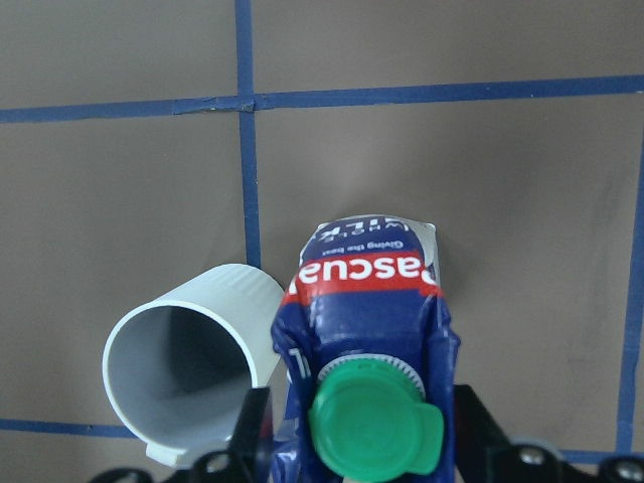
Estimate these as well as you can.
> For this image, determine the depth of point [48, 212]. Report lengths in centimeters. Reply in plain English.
33.1 centimeters from the camera.
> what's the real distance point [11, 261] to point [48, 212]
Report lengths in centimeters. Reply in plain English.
About 5.1 centimeters apart.
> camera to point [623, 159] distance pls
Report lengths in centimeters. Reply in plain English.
Point [623, 159] sits about 27.2 centimeters away.
